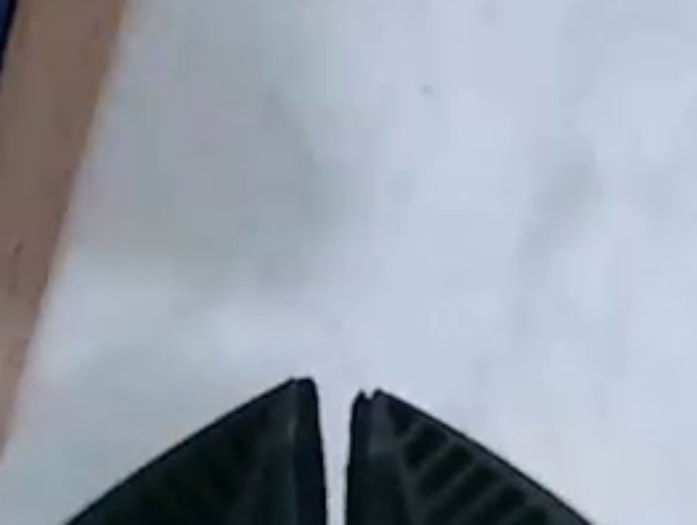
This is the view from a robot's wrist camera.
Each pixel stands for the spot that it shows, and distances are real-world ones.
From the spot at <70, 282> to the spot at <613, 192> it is 2.5 inches.
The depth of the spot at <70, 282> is 5.6 inches.
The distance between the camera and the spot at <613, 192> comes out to 5.2 inches.
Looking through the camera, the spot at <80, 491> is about 6.0 inches away.
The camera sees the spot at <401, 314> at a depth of 5.5 inches.
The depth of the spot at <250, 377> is 5.7 inches.
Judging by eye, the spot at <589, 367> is 5.5 inches from the camera.
